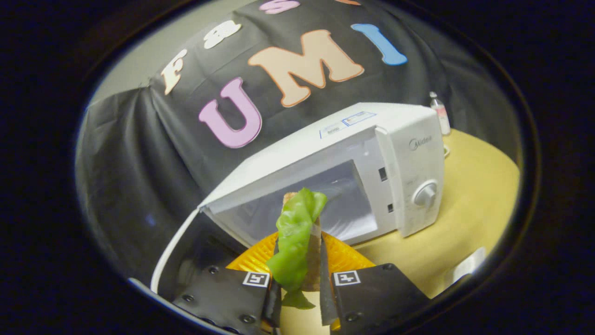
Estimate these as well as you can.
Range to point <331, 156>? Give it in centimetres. 17.6
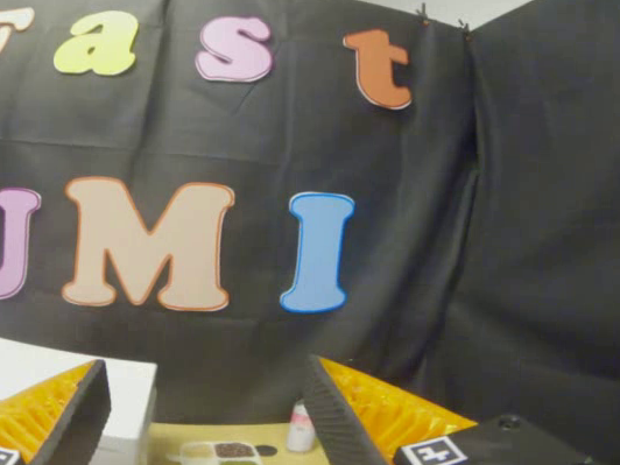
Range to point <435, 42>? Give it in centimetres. 107.6
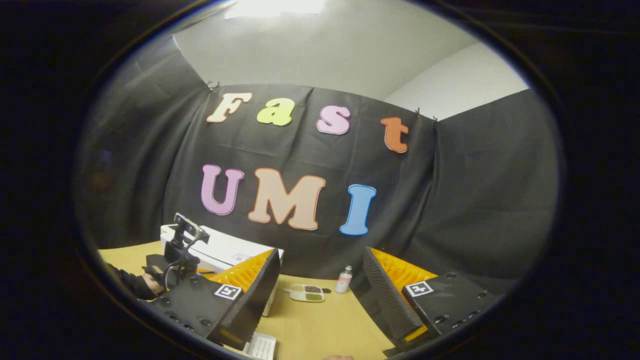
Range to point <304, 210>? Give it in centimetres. 81.6
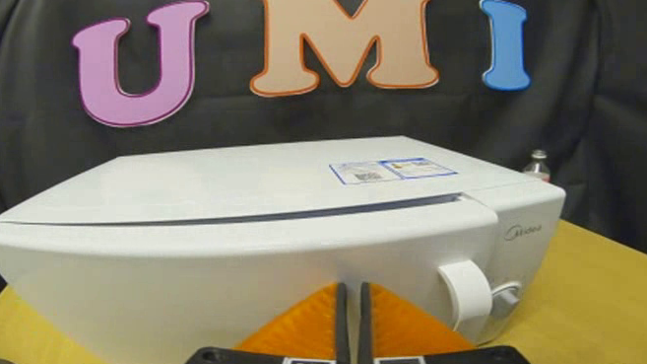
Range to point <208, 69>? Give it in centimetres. 50.0
